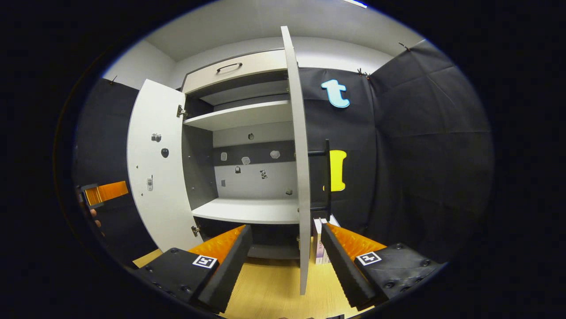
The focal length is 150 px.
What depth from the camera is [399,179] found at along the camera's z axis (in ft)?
2.070

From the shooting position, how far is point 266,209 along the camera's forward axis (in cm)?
55.5

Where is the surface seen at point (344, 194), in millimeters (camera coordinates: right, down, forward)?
(365, 218, 784)

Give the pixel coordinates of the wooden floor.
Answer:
(274,288)

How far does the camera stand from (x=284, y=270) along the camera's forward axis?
18.08 inches

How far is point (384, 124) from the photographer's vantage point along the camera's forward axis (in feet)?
2.335

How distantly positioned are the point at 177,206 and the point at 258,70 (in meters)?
0.659

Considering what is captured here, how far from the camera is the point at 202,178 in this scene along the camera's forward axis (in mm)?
619

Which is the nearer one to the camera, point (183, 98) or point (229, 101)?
point (183, 98)

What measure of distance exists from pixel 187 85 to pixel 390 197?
1.255 m

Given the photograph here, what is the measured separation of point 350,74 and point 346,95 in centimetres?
23.6

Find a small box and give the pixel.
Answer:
[317, 240]

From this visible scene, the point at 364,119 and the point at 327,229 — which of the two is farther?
the point at 364,119

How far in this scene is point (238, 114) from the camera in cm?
52.1

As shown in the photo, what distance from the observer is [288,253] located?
1.565ft

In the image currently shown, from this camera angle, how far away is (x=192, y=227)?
0.460 m

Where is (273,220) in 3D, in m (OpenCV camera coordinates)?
(-0.035, 0.225, 0.454)

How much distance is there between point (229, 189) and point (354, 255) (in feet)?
2.482

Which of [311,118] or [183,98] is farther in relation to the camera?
[311,118]
